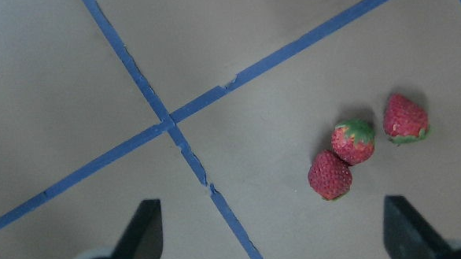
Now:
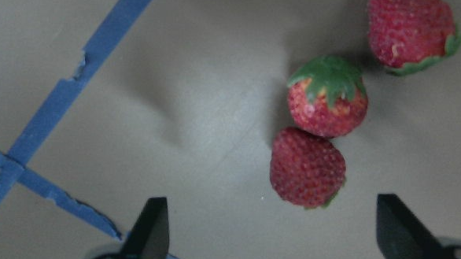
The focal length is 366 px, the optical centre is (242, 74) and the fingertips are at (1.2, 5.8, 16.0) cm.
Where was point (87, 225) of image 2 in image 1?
[191, 171]
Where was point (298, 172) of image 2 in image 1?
[327, 173]
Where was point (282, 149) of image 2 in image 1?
[321, 159]
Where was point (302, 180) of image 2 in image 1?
[327, 178]
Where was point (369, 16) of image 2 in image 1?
[387, 107]
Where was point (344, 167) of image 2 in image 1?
[351, 181]
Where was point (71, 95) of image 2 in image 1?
[219, 95]
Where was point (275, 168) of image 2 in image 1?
[314, 168]
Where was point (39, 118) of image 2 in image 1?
[197, 101]
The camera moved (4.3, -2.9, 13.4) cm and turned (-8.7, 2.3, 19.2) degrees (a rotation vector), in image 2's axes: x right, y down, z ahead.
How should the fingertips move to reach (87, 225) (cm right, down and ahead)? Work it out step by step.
Match in image 1: (191, 171)
Lens distortion: small
With the camera's turn undone = (191, 171) rotated by (8.7, -2.3, -19.2) degrees = (203, 128)
Parallax in x = 203 - 87 = 116 px
Pixels from centre = 203 - 242 = -39 px
Depth = (focal length * move right - pixels from centre * move ahead) / parallax = (366 * 4.3 - (-39) * 13.4) / 116 = (1573.8 - (-522.6)) / 116 = 2096.4 / 116 = 18.1 cm
Right of the camera = (x - centre x) * depth / focal length = (87 - 242) * 18.1 / 366 = -7.7 cm
Down from the camera = (y - centre y) * depth / focal length = (225 - 74) * 18.1 / 366 = 7.5 cm
From the fingertips = (right, down, depth) - fingertips = (-7.7, 7.5, 18.1) - (1.2, 5.8, 16.0) = (-8.9, 1.7, 2.1) cm
Would the fingertips close on that exact spot? no
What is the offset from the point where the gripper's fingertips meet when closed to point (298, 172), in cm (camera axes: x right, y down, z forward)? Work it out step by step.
Match in image 1: (327, 173)
Lens distortion: small
With the camera's turn undone = (327, 173) rotated by (8.7, -2.3, -19.2) degrees = (328, 86)
Parallax in y = 86 - 172 = -86 px
Pixels from centre = 86 - 74 = 12 px
Depth = (focal length * move down - pixels from centre * move ahead) / parallax = (366 * (-2.9) - 12 * 13.4) / (-86) = (-1061.4 - 160.8) / (-86) = -1222.2 / (-86) = 14.2 cm
Right of the camera = (x - centre x) * depth / focal length = (298 - 242) * 14.2 / 366 = 2.2 cm
Down from the camera = (y - centre y) * depth / focal length = (172 - 74) * 14.2 / 366 = 3.8 cm
From the fingertips = (right, down, depth) - fingertips = (2.2, 3.8, 14.2) - (1.2, 5.8, 16.0) = (1.0, -2.0, -1.8) cm
Would the fingertips close on that exact spot? no
